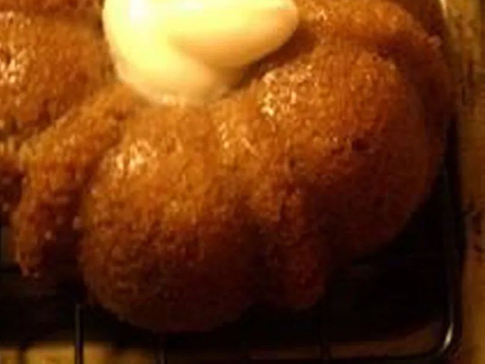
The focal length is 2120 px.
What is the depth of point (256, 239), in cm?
40.9
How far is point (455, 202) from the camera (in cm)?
45.1
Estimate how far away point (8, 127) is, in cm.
41.0
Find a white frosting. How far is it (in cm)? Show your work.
Location: (189, 23)
Opposite edges: (102, 17), (293, 28)
Size in the image = sqrt((293 - 102)^2 + (28 - 17)^2) = 191 px
True size: about 3.7 cm
Distance from the camera = focal length * true size / size in the image = 2120 * 3.7 / 191 = 41.1 cm
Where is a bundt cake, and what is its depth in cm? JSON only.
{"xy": [224, 148], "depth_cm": 40.6}
